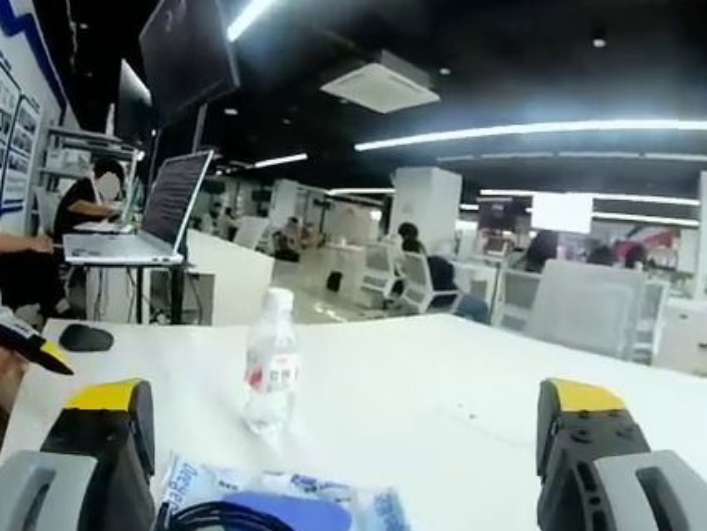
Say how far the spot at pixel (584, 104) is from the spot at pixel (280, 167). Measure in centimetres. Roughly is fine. 448
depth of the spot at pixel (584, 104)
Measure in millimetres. 3071
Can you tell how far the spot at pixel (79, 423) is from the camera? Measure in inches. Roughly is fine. 3
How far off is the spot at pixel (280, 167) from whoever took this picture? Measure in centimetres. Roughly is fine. 541
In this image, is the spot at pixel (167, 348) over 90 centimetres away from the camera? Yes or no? No
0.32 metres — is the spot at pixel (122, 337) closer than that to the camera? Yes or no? No
